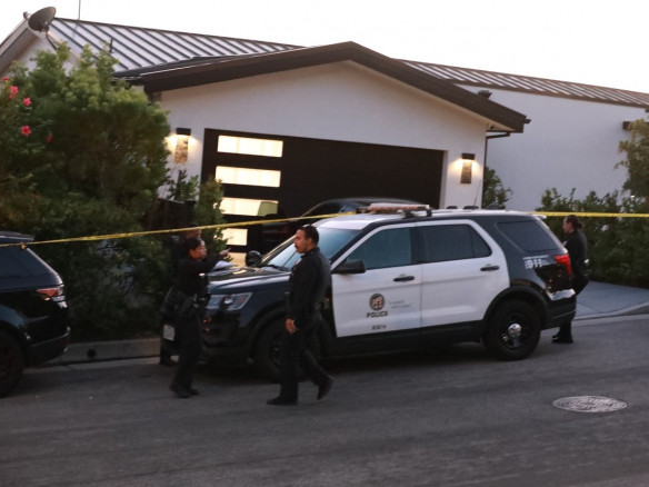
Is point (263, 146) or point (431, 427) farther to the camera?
point (263, 146)

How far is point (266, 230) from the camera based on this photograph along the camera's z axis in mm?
18470

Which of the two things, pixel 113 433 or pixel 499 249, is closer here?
pixel 113 433

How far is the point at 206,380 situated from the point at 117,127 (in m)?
4.05

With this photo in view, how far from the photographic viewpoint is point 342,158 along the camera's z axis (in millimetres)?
20028

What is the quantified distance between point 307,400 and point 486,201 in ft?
50.2

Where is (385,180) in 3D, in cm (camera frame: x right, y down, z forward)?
(122, -127, 2050)

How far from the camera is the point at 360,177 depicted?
20335mm

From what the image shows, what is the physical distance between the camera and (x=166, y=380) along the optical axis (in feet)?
35.5

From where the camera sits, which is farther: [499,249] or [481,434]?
[499,249]

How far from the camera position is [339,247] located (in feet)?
36.4

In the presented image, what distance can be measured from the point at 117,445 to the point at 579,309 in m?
9.86

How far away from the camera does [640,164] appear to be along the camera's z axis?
65.9 ft

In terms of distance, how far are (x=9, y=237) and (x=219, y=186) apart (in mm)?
5278

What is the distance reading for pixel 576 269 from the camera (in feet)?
43.6

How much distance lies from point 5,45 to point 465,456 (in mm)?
19116

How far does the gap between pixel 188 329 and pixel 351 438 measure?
2330 mm

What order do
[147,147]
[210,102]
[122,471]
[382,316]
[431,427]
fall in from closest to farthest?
[122,471] < [431,427] < [382,316] < [147,147] < [210,102]

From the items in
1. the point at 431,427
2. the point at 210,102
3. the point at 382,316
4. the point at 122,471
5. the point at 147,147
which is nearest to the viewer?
the point at 122,471

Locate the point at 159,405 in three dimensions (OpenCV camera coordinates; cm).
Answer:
(-156, 152, 959)

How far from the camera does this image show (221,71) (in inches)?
699

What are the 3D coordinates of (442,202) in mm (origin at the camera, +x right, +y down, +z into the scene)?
(2443, -837, 20920)

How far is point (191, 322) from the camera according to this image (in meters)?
9.90
